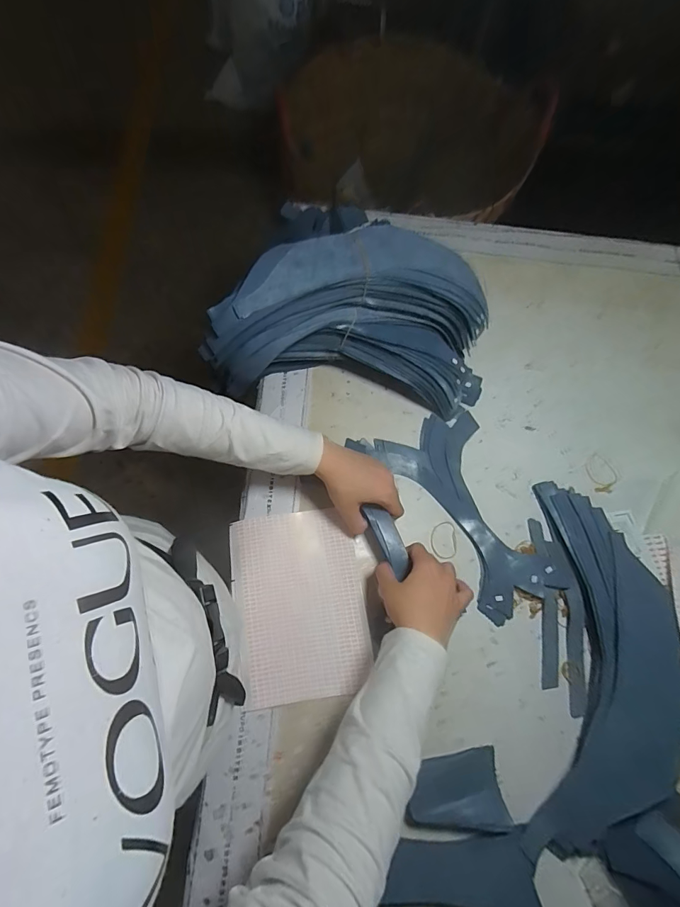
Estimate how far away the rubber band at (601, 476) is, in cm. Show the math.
Endpoints: (593, 454), (610, 493)
Physical size ≈ 5.6 cm
Apparent size = √((610 - 593)² + (493 - 454)²) = 43 px
Focal length ≈ 410 px
Depth = focal length × physical size / apparent size = 410 × 5.6 / 43 = 53.4 cm
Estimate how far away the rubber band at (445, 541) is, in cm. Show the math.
Endpoints: (444, 521), (444, 560)
Physical size ≈ 4.8 cm
Apparent size = 560 - 521 = 39 px
Depth = focal length × physical size / apparent size = 410 × 4.8 / 39 = 50.5 cm
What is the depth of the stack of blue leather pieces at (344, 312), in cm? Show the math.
Endpoints: (207, 312), (487, 312)
Physical size ≈ 34.7 cm
Apparent size = 487 - 207 = 280 px
Depth = focal length × physical size / apparent size = 410 × 34.7 / 280 = 50.8 cm
